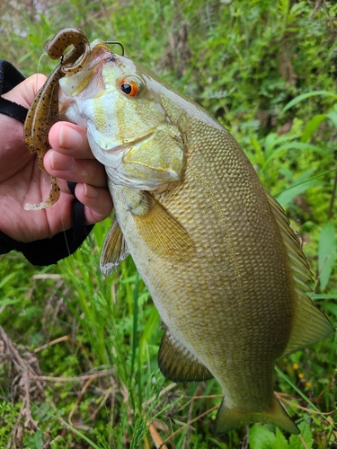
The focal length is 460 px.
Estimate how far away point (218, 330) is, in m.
0.263
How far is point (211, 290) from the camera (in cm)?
25.6
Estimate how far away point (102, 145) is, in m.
0.249
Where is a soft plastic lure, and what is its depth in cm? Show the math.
Pixel: (49, 100)
Edges: (28, 209), (69, 28)
Apparent span = √((69 − 28)² + (209 − 28)²) = 186 px
Real span ≈ 10.0 cm
Distance = focal length × real span ÷ apparent span = 460 × 10.0 ÷ 186 = 24.7 cm
